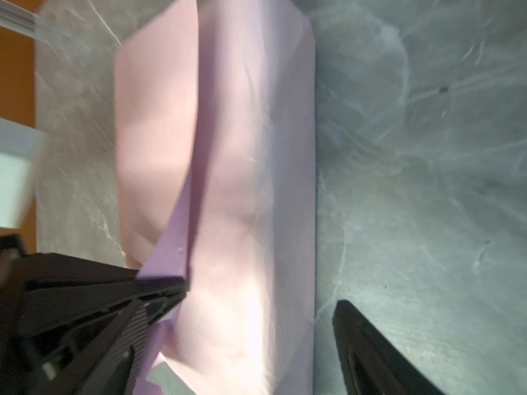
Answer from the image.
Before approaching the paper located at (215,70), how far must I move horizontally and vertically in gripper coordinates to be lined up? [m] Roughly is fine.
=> The gripper should go 0.01 metres left and 0.08 metres up.
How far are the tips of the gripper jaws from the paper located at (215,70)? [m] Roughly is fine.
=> The paper located at (215,70) is 0.12 metres away.
